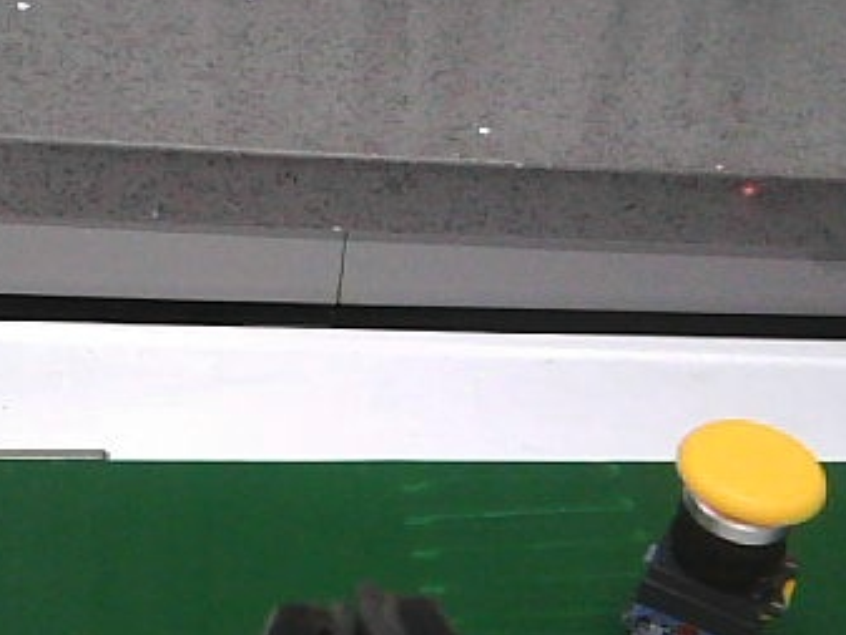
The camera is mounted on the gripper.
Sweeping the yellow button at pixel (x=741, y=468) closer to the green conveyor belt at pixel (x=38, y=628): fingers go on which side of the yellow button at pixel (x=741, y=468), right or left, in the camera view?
right
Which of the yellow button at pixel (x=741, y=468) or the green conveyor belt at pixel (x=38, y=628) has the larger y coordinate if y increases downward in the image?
the green conveyor belt
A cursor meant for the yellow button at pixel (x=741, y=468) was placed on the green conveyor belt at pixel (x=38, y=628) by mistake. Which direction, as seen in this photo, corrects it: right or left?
right
